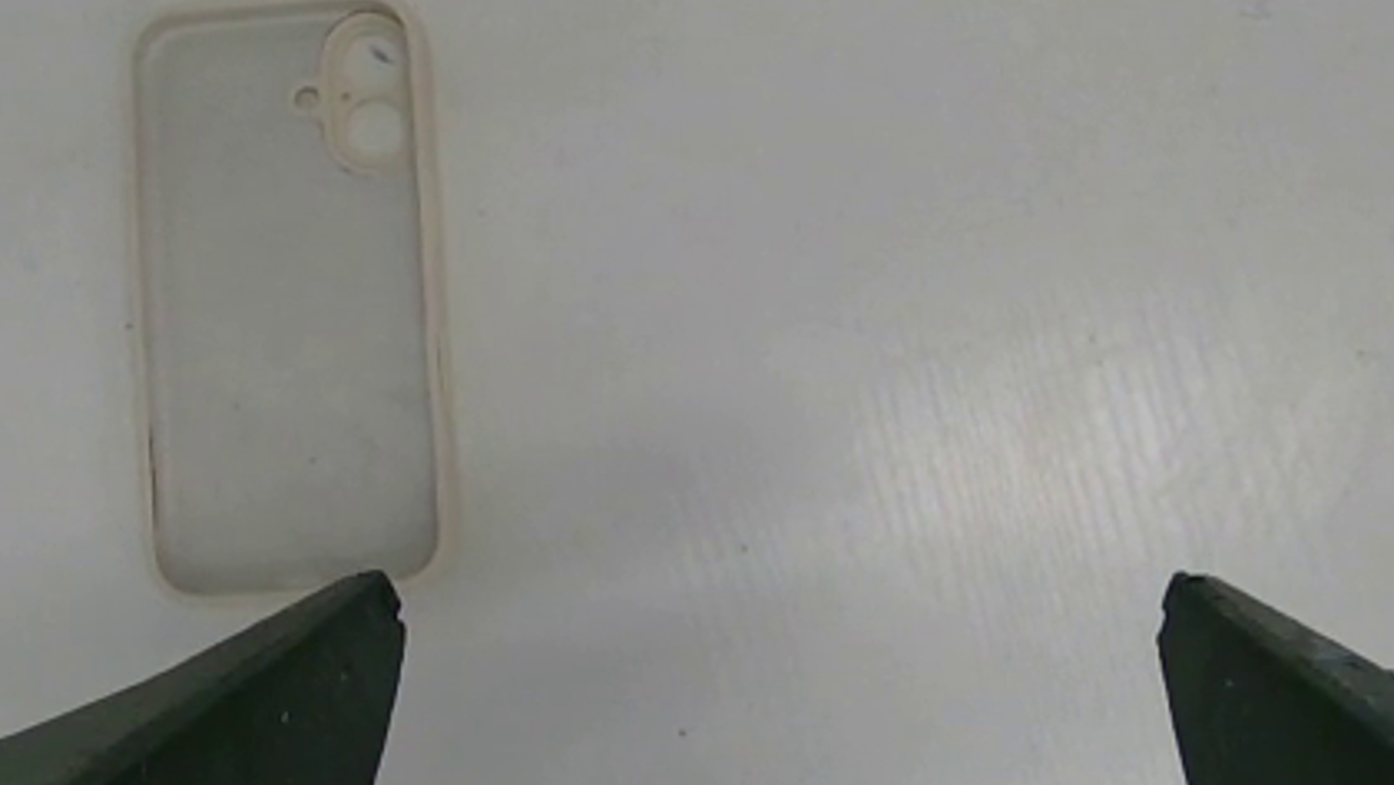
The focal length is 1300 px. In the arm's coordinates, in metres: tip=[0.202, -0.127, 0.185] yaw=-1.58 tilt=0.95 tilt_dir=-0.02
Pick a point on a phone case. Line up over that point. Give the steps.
Phone case: at (289, 210)
Where the gripper would land: (784, 570)
Error right in the picture ≈ -0.124 m
Error up in the picture ≈ 0.091 m
Picture right, in the arm's axes = (cos(yaw), sin(yaw)) = (cos(-1.58), sin(-1.58)) = (-0.009, -1.000)
Picture up, in the arm's axes = (-sin(yaw), cos(yaw)) = (1.000, -0.009)
Move = error right × picture right + error up × picture up = -0.124 × (-0.009, -1.000) + 0.091 × (1.000, -0.009) = (0.092, 0.123) m
New position = tip + move = (0.202, -0.127) + (0.092, 0.123) = (0.294, -0.004) m
Length of the move = √(0.092² + 0.123²) = 0.154 m
Lined up to begin with (within 0.02 m)? 0.154 ≥ 0.02, so no
